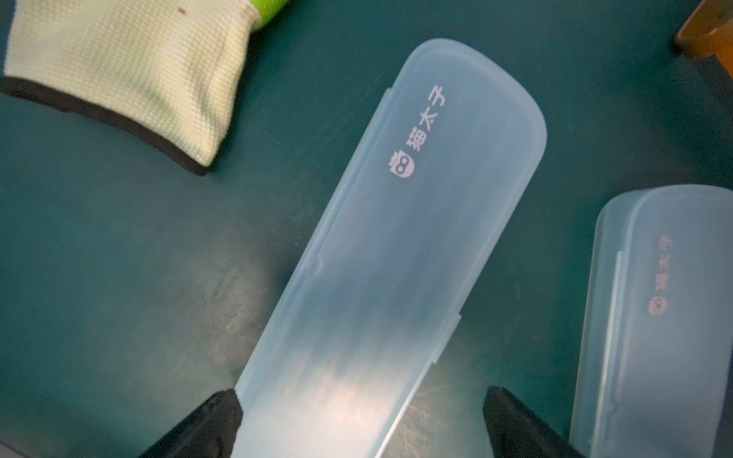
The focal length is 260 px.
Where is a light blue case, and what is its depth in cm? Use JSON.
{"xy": [397, 237], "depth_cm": 12.2}
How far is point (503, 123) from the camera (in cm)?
12.0
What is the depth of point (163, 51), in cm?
9.9
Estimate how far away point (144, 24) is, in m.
0.097
